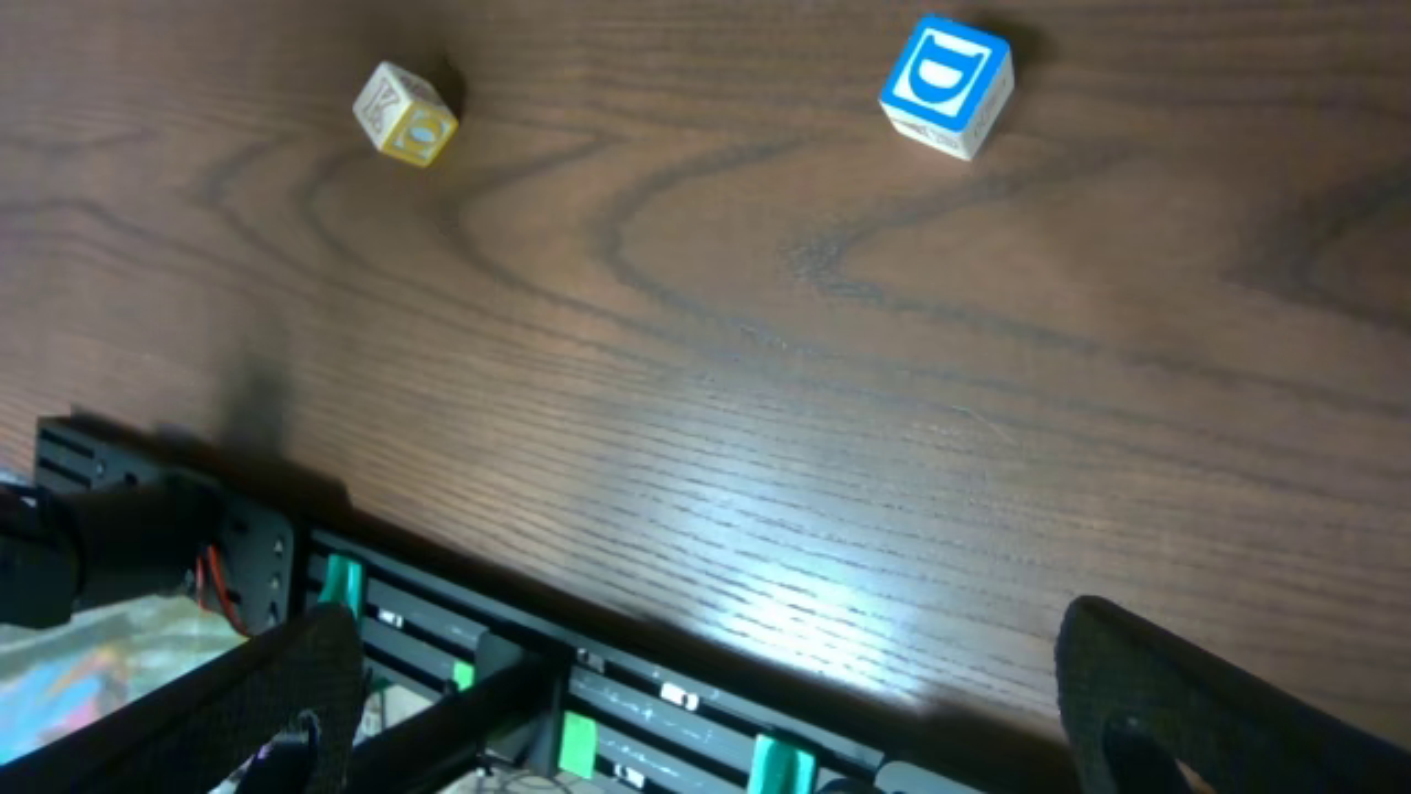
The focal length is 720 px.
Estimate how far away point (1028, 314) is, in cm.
23.4
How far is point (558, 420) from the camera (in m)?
0.32
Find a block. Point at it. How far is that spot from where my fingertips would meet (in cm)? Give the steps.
Where the fingertips would meet: at (697, 656), depth ≈ 9.5 cm
Block: at (949, 89), depth ≈ 21.5 cm
Ahead = object depth − fingertip depth = 21.5 − 9.5 = 12.0 cm
Right of the fingertips ≈ 7.6 cm
Down from the fingertips ≈ -12.7 cm
Total distance = √(ahead² + right² + down²) = √(12.0² + 7.6² + (-12.7)²) = 19.1 cm
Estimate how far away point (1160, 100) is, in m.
0.22
